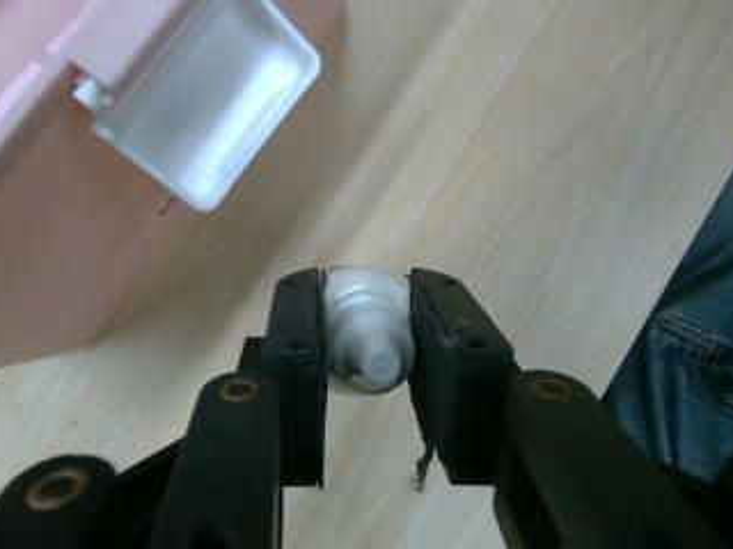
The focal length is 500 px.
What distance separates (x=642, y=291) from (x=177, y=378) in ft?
0.67

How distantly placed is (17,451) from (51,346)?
0.217ft

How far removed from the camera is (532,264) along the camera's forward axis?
0.732ft

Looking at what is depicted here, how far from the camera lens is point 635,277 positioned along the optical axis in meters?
0.23

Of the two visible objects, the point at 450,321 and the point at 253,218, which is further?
the point at 253,218

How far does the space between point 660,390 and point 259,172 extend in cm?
24.1

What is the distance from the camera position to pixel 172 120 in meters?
0.10

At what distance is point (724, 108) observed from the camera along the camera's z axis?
23.9cm

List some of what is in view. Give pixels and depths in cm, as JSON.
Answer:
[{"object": "small white bottle", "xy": [365, 332], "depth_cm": 8.2}]

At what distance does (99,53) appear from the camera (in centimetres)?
8.3

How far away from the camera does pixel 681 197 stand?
0.23 m

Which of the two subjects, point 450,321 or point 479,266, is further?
point 479,266

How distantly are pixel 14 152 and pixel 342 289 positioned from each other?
0.210 ft

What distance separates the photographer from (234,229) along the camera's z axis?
0.683ft

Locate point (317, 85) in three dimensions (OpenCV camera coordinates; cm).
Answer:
(-2.2, -8.3, 21.6)

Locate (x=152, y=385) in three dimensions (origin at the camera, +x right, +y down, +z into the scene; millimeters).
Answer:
(-90, 46, 201)

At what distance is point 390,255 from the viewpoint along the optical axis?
21.6 cm

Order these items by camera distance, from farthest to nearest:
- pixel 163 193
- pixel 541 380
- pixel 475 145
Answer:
pixel 475 145
pixel 163 193
pixel 541 380
